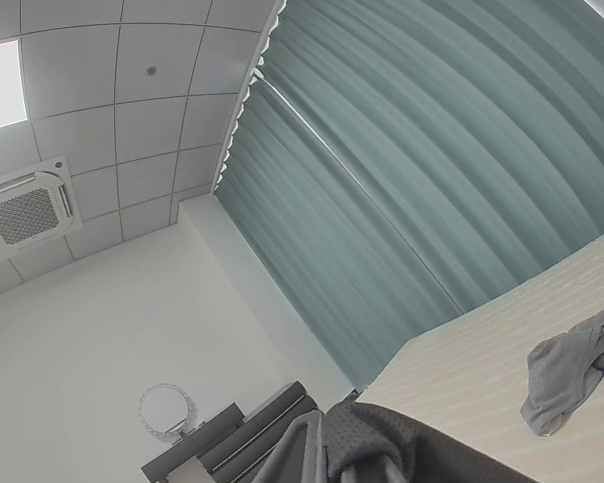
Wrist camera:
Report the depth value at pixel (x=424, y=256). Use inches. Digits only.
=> 73.7
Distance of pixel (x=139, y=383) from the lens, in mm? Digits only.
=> 2471
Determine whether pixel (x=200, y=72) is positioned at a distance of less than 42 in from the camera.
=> No
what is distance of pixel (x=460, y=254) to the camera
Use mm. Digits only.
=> 1680
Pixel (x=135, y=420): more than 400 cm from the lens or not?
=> No
